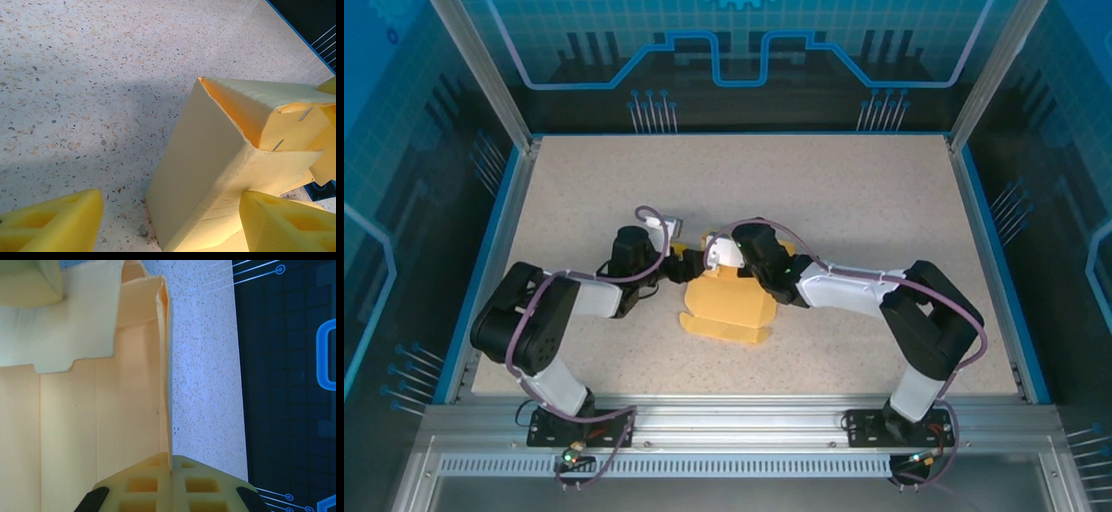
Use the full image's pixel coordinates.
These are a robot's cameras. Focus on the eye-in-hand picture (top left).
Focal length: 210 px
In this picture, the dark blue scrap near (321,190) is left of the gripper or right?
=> right
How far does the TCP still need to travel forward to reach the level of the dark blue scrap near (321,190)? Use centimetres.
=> 11.4
